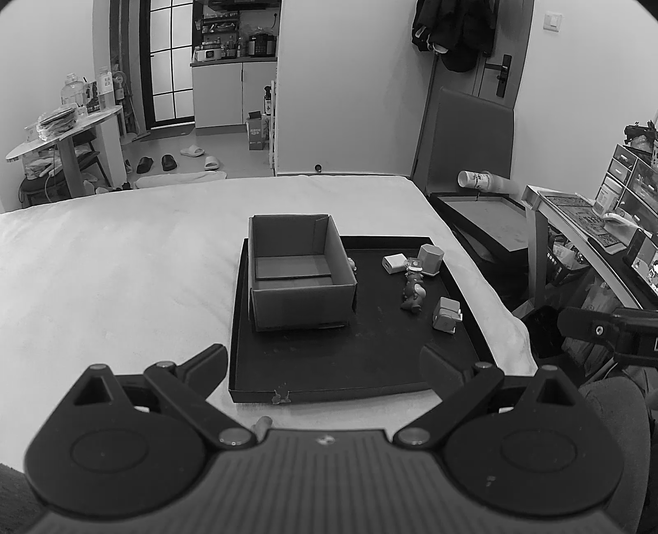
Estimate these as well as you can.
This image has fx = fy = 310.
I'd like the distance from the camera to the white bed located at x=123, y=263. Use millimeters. 581
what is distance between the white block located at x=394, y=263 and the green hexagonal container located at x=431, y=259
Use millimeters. 76
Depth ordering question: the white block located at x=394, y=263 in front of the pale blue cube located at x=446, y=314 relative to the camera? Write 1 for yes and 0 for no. 0
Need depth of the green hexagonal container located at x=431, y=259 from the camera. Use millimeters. 591
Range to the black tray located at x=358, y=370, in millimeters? 446
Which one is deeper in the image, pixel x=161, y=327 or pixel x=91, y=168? pixel x=91, y=168
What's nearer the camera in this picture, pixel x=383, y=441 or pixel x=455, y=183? pixel x=383, y=441
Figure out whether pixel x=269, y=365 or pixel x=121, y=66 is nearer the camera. pixel x=269, y=365
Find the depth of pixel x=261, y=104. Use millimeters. 2512
